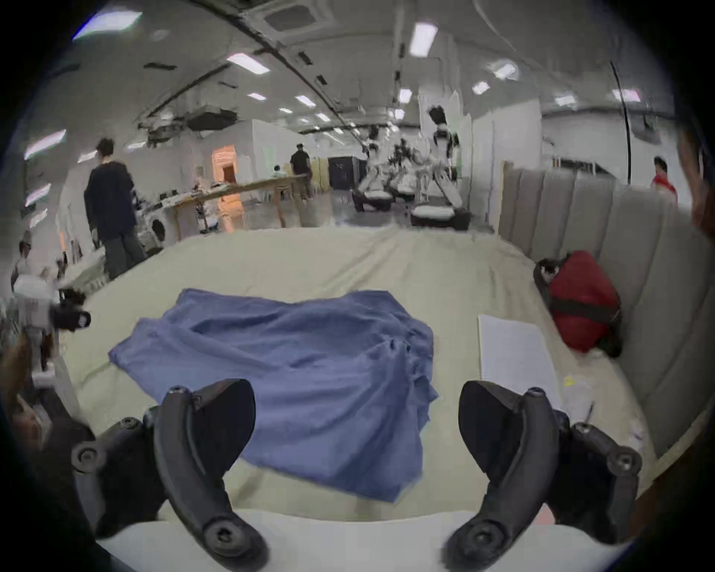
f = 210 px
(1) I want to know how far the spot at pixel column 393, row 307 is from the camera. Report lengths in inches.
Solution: about 15.1 in
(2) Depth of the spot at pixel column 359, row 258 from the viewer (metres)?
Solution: about 0.662 m
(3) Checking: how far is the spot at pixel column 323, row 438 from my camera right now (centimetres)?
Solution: about 19.4 cm
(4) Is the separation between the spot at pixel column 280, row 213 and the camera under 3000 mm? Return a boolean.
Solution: true
